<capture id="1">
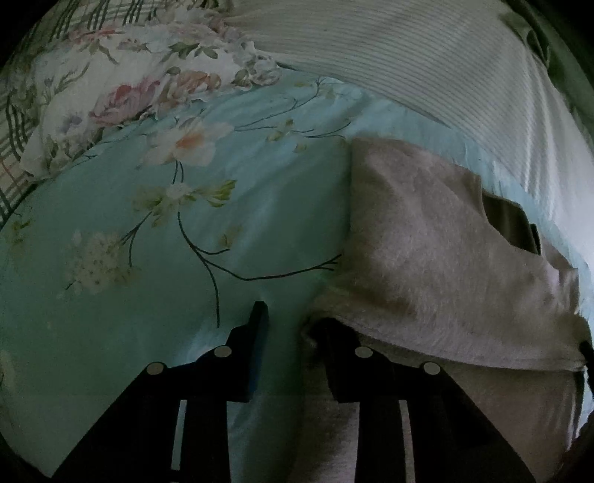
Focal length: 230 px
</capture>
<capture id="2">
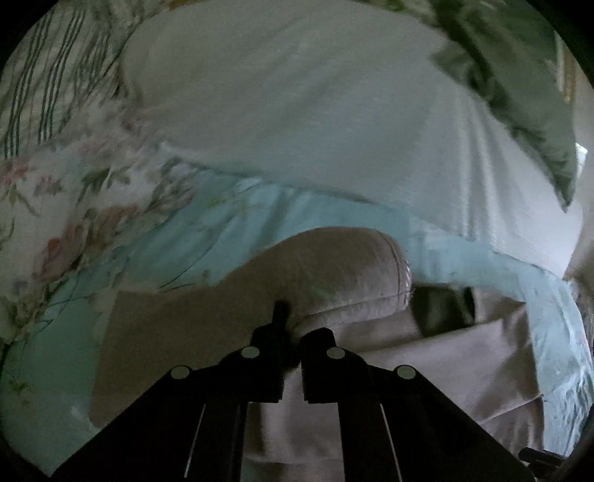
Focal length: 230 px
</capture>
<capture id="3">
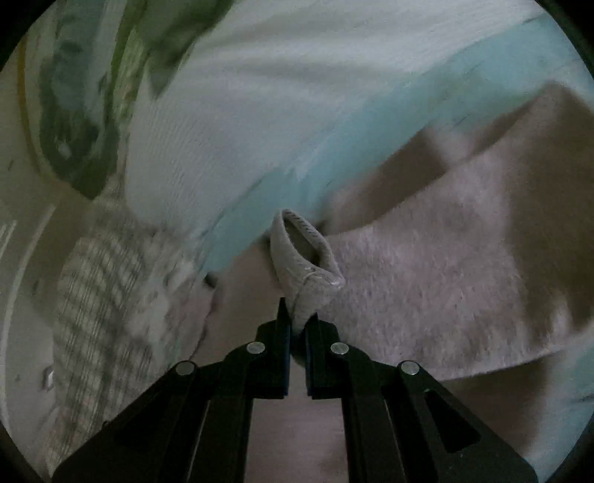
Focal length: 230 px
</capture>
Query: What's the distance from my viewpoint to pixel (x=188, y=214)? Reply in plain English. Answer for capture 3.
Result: Looks like 59.5 centimetres.
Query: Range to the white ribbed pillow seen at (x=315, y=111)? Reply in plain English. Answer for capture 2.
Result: Somewhere near 29.7 centimetres.
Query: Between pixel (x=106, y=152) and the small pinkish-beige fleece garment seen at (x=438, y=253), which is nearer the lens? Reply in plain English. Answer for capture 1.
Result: The small pinkish-beige fleece garment seen at (x=438, y=253) is nearer.
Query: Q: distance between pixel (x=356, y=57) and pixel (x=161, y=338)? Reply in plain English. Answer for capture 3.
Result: Approximately 79.2 centimetres.
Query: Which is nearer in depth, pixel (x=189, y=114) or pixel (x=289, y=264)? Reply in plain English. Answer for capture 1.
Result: Pixel (x=289, y=264).
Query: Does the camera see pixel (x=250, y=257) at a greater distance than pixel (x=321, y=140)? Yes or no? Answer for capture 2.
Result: no
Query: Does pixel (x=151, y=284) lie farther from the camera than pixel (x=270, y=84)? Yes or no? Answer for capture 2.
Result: no
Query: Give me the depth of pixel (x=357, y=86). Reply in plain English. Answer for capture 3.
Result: It's roughly 25.9 centimetres from the lens.
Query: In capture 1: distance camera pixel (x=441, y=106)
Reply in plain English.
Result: I'd estimate 27.4 centimetres.
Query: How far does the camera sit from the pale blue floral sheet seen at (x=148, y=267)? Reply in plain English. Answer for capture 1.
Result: The depth is 12.2 centimetres.
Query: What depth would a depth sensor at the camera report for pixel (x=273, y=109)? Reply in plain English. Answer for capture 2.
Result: I'd estimate 30.2 centimetres.
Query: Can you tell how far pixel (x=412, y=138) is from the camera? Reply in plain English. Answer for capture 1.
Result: Maybe 25.1 centimetres.
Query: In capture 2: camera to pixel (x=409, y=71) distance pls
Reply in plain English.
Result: Around 22.9 centimetres.
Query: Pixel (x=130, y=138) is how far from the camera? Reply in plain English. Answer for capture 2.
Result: Its depth is about 30.6 centimetres.
